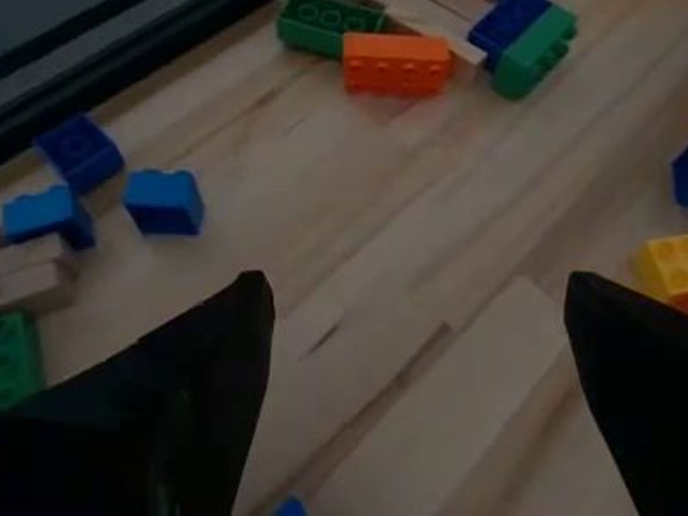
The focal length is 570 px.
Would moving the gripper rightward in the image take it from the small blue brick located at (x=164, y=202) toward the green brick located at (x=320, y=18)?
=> yes
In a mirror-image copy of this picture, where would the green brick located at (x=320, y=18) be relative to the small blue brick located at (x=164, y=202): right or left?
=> left
